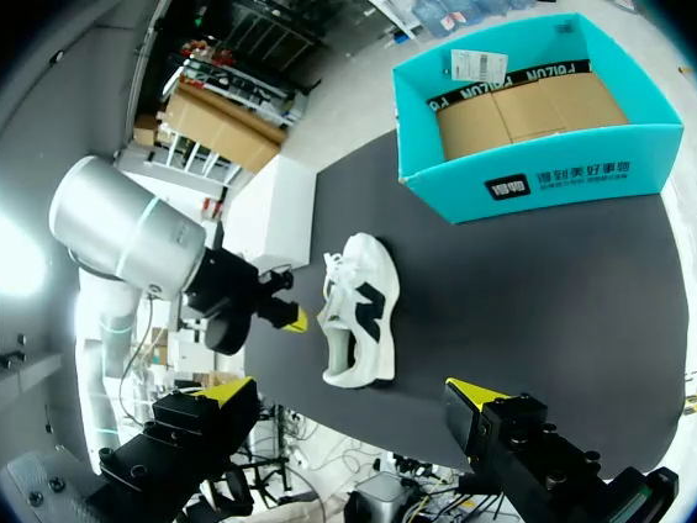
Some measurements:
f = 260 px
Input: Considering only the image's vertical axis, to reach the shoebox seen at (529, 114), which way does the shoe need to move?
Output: Up.
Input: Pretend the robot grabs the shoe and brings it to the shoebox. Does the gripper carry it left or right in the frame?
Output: Right.
